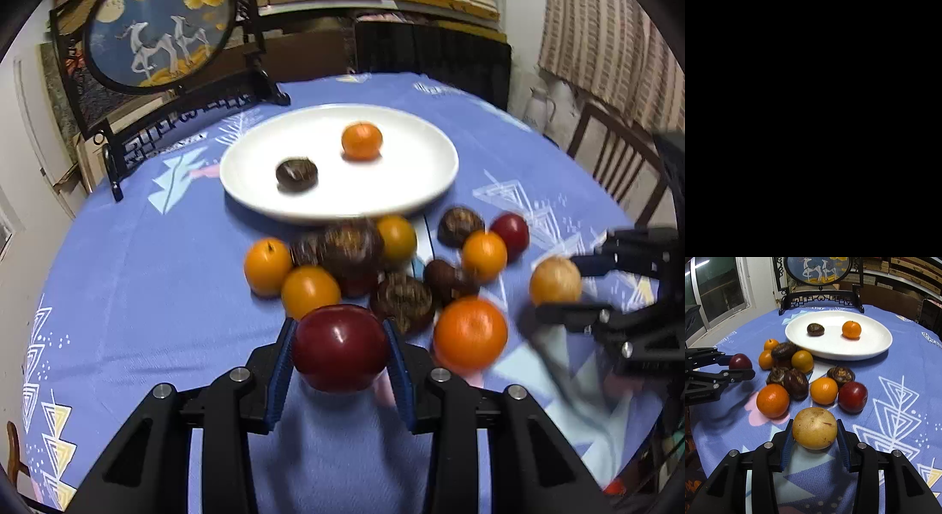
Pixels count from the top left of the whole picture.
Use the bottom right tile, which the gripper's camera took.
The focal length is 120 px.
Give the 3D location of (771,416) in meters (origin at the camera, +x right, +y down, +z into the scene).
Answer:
(-0.051, 0.037, 0.139)

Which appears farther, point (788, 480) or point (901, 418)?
point (901, 418)

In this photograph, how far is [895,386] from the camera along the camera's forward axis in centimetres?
17.3

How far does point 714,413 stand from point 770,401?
137mm

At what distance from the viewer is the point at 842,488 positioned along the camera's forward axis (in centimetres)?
9.0

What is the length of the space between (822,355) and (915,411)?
18.1cm

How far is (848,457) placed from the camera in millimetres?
66

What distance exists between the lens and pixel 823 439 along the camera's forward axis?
0.305 ft

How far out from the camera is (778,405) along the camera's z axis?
138mm

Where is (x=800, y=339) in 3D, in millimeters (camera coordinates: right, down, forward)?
(-31, -110, 273)

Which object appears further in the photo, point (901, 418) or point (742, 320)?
point (742, 320)

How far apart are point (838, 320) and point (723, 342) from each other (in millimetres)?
425

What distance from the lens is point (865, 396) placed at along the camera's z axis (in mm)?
134

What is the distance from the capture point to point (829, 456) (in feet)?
0.388

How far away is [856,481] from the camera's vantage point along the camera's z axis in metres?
0.094

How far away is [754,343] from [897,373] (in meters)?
0.366

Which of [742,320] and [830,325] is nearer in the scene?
[830,325]
